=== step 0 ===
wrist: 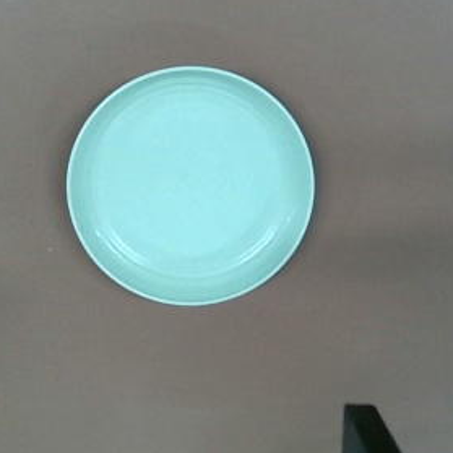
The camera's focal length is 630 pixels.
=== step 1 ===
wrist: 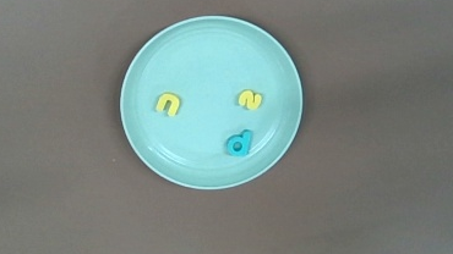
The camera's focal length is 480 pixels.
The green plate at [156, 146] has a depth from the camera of 544 mm.
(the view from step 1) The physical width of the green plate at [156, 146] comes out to 199 mm.
